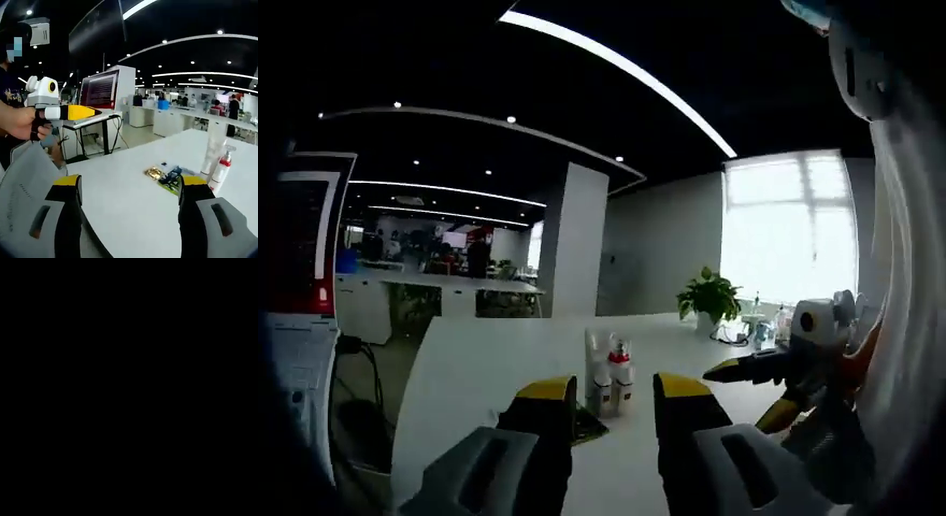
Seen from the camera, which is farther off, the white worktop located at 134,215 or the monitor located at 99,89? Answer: monitor
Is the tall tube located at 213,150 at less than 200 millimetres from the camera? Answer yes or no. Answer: no
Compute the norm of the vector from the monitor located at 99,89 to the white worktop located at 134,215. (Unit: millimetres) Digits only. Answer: 630
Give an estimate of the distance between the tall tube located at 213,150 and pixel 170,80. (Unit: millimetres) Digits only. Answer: 6145
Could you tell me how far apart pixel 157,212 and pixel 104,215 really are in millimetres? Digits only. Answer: 133
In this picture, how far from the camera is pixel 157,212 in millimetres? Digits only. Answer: 229
